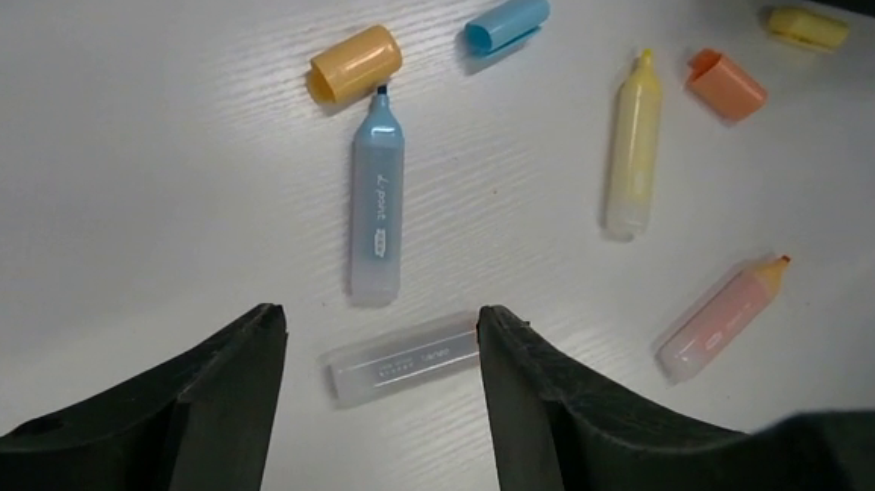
For this photo, is the light-blue highlighter or the pinkish orange-tipped stick at (719,320) closer to the camera? Reply in plain English.
Answer: The light-blue highlighter sits closer.
What gripper opening do I need for the pinkish orange-tipped stick at (719,320) (centimeters)? Reply in plain English.
Answer: Around 2.4 cm, I'd say.
From the camera, how far is the blue cap at (507,23) (centimeters)? Reply in plain English.
Answer: 29.2 cm, roughly.
How wide is the blue cap at (507,23) from the gripper's point of view (centimeters)? Reply in plain English.
Answer: Roughly 2.0 cm.
I'd like to know the width of the yellow stick at (634,152). (in centimeters) Reply in plain English.
Answer: About 2.5 cm across.
Give me a length estimate for the yellow stick at (634,152). (in centimeters) Reply in plain English.
Answer: 10.5 cm, roughly.
Actual length of the orange block, please. (in centimeters) Reply in plain English.
Answer: That's around 4.7 cm.
How far into the scene is the orange cap at (355,64), counting from the camera (centimeters)? Reply in plain English.
Answer: Depth: 27.3 cm.
